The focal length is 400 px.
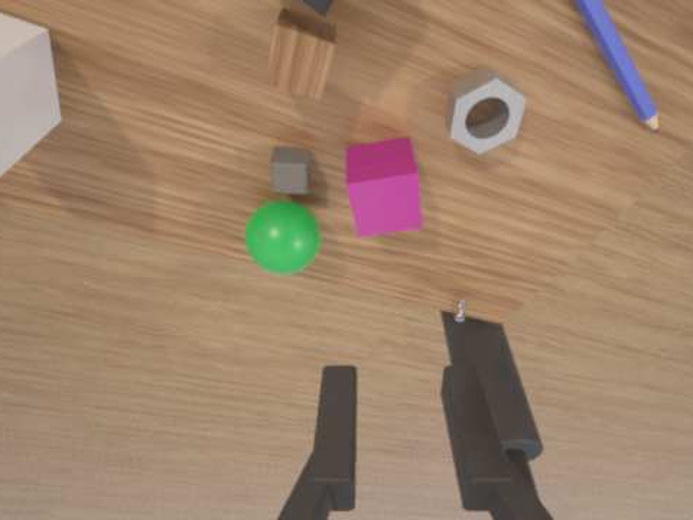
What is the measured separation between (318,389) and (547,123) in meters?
1.715

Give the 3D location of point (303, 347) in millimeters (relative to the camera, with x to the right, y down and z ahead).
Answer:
(-161, 335, 1540)

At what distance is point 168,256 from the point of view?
1.195 metres

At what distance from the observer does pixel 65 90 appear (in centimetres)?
19.6

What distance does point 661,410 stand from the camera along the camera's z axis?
1.963 m

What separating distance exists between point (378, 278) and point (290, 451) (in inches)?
90.86

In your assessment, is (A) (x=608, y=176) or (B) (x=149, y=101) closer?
(B) (x=149, y=101)

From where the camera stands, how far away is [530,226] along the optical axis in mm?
254

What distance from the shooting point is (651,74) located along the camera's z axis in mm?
187

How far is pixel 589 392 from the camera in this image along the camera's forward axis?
1.815m

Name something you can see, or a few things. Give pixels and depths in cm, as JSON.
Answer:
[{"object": "ball", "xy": [282, 237], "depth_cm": 21.1}, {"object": "pencil", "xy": [618, 59], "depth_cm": 17.5}, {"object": "cube", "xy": [383, 187], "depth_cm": 19.2}, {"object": "bolt", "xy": [461, 309], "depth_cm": 30.7}, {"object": "nut", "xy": [493, 124], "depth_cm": 19.7}, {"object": "block", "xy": [289, 169], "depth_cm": 20.4}]

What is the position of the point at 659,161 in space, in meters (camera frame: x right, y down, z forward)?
(0.176, -0.056, 0.220)

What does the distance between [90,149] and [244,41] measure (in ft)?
0.347

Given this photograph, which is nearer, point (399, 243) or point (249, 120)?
point (249, 120)

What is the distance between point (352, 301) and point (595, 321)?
0.892 m

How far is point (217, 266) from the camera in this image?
122.5 cm

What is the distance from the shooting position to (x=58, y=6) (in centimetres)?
17.1
